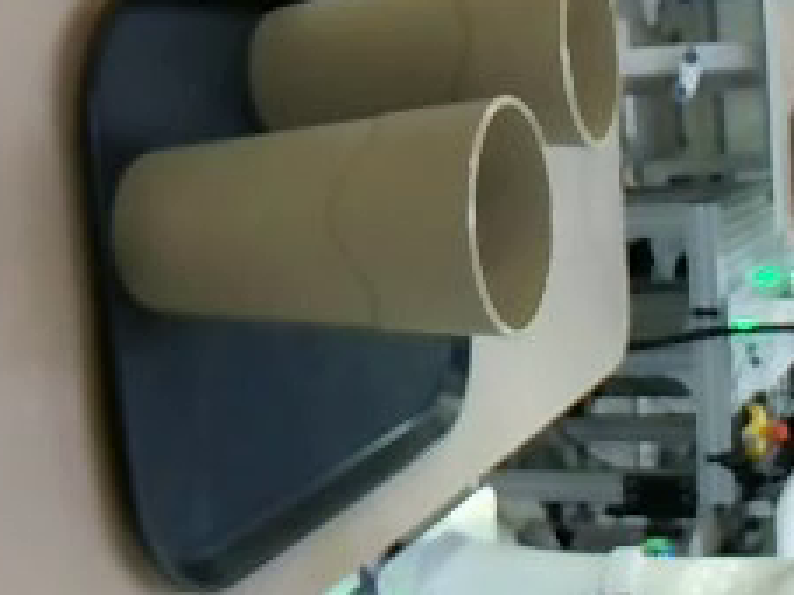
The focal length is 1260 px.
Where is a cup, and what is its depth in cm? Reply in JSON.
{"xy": [410, 218], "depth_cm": 42.1}
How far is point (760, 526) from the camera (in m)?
2.681
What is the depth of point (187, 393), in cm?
53.2
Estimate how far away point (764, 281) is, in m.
2.833
